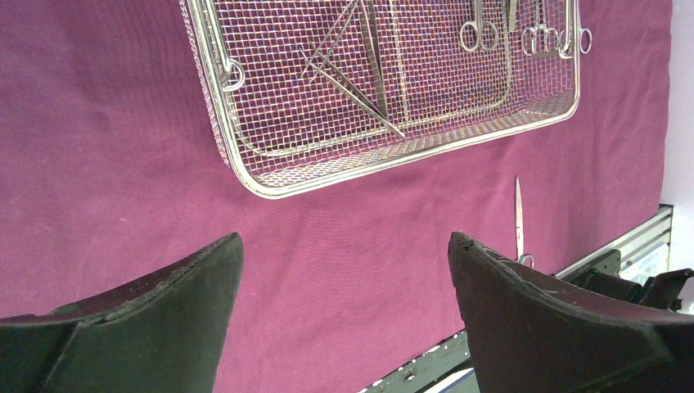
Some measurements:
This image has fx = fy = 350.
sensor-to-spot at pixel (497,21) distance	370 mm.
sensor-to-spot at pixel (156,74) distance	225 mm.
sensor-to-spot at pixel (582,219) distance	510 mm.
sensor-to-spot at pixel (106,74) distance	212 mm.
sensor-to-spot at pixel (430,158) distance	350 mm.
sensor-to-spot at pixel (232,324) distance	271 mm.
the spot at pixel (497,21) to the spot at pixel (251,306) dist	372 mm.
